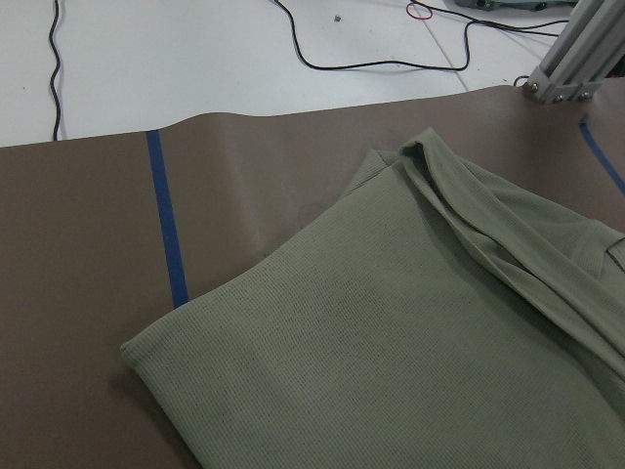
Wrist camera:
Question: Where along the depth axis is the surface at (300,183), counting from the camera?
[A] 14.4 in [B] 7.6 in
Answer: A

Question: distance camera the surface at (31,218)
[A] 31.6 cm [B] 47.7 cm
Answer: A

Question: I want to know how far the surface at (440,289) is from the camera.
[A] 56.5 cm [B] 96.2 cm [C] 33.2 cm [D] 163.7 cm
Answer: C

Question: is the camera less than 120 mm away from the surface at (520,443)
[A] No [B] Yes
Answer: A

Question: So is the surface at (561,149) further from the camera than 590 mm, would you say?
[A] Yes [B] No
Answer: B

